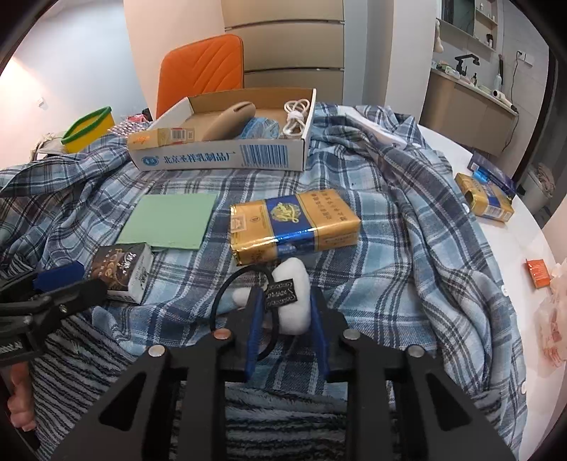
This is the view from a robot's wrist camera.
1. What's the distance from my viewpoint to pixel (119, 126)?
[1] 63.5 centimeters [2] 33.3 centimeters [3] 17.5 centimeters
[2]
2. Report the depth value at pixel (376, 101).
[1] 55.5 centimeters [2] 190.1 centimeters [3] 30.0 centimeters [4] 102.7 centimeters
[4]
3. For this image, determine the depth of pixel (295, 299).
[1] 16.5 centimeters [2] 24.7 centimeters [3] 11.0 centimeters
[3]
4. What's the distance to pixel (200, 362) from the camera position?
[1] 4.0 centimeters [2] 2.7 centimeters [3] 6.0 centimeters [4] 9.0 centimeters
[3]
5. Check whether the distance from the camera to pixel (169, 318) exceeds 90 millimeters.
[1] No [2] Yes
[2]
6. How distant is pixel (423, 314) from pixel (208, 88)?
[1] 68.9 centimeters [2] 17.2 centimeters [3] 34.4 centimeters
[1]
